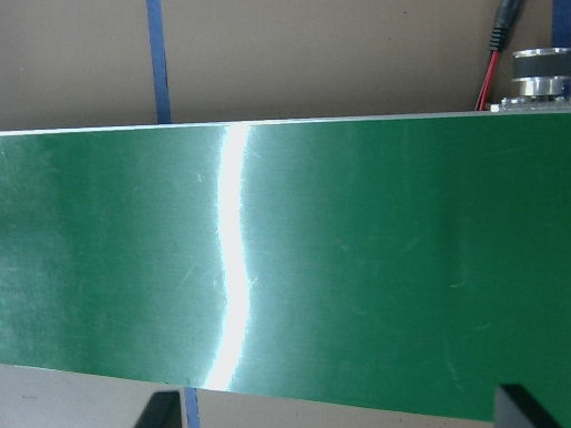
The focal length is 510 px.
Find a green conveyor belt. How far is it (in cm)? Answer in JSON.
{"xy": [410, 264], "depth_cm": 24.5}
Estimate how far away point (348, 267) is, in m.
0.254
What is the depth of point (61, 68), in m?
0.356
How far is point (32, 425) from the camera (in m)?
0.430
